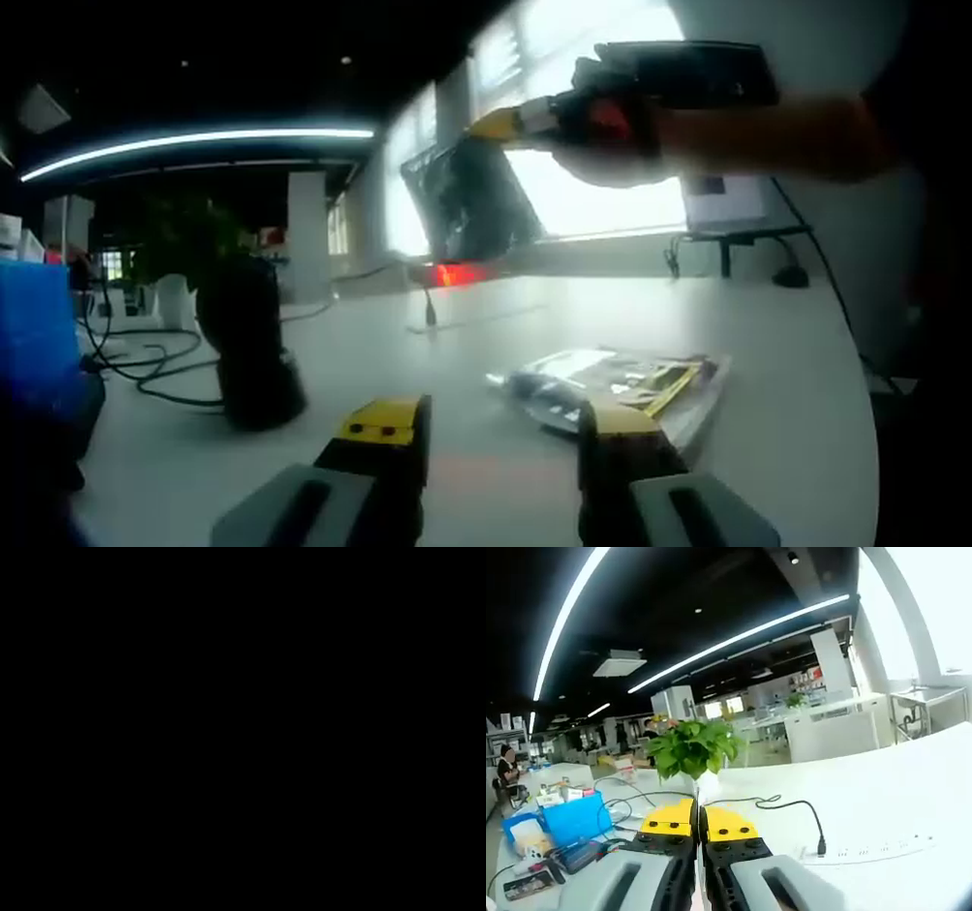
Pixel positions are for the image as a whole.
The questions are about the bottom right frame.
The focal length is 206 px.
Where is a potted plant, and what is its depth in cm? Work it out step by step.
Position in the image: (694, 746)
Edges: (664, 733), (720, 768)
Span in pixels = sqrt((720 - 664)^2 + (768 - 733)^2) = 66 px
Physical span: about 24.1 cm
Depth = focal length * physical span / span in pixels = 206 * 24.1 / 66 = 75.2 cm
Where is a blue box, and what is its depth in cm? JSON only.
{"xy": [575, 816], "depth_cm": 45.1}
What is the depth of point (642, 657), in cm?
393.4
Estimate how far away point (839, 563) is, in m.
2.021
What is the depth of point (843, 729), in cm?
79.3
